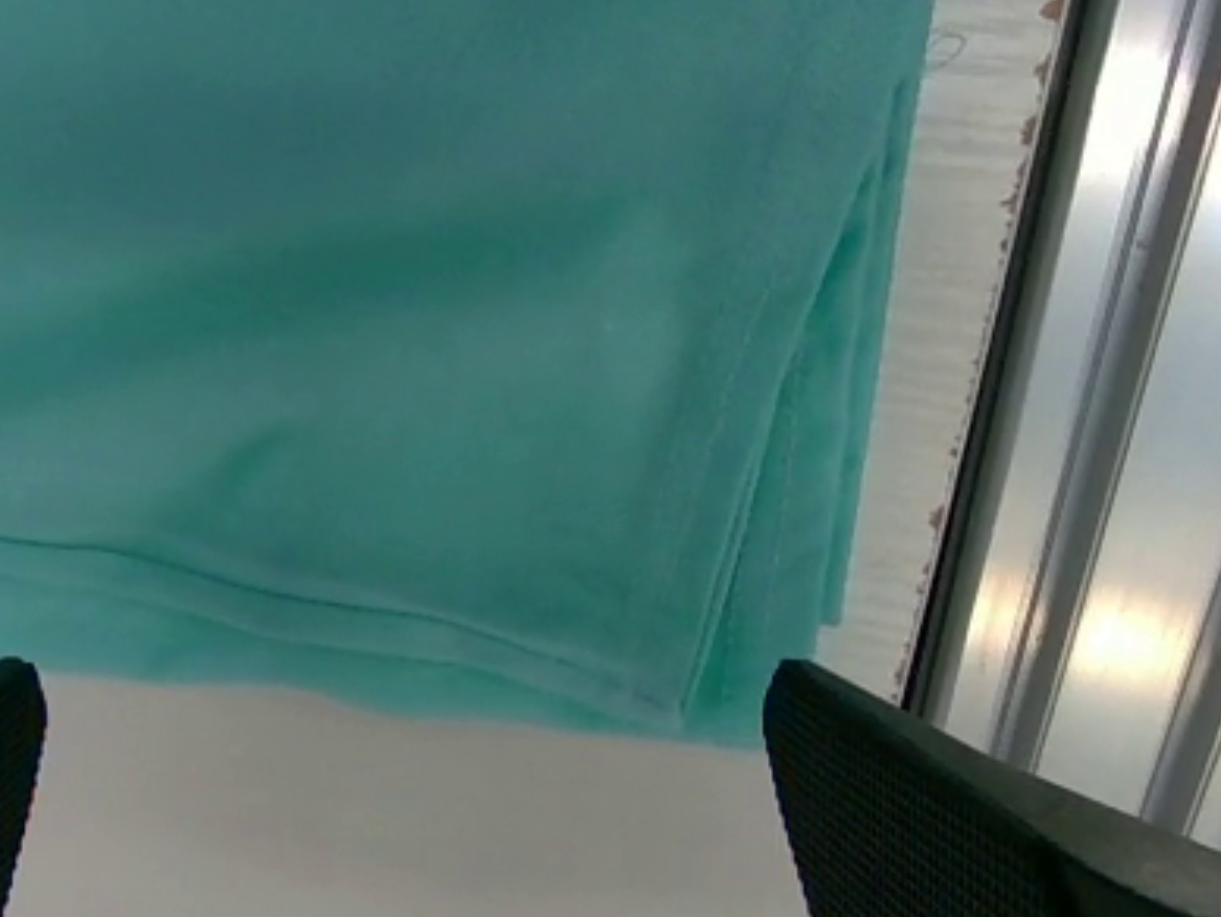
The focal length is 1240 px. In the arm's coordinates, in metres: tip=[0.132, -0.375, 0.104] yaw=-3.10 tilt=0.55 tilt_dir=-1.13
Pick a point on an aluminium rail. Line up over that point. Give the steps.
Aluminium rail: at (1213, 412)
Spot straight below the gripper: (510, 482)
Gap right in the image ≈ 0.115 m
Gap up in the image ≈ 0.019 m
Image right, in the arm's axes = (cos(yaw), sin(yaw)) = (cos(-3.10), sin(-3.10)) = (-0.999, -0.042)
Image up, in the arm's axes = (-sin(yaw), cos(yaw)) = (0.042, -0.999)
Move = gap right · image right + gap up · image up = 0.115 · (-0.999, -0.042) + 0.019 · (0.042, -0.999) = (-0.114, -0.024) m
Goal = tip + move = (0.132, -0.375) + (-0.114, -0.024) = (0.018, -0.399) m
Length of the move = √((-0.114)² + (-0.024)²) = 0.116 m
Already lined up (within 0.02 m)? 0.116 ≥ 0.02, so no
